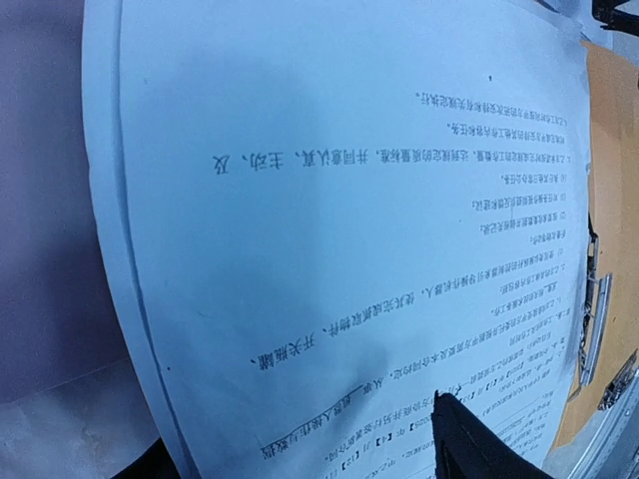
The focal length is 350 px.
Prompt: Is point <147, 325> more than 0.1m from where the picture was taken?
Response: no

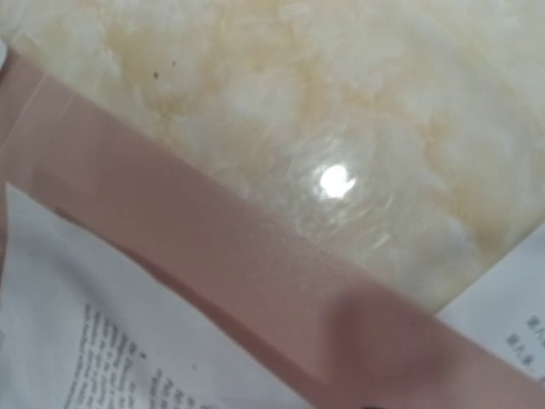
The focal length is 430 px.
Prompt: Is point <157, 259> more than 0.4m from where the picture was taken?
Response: no

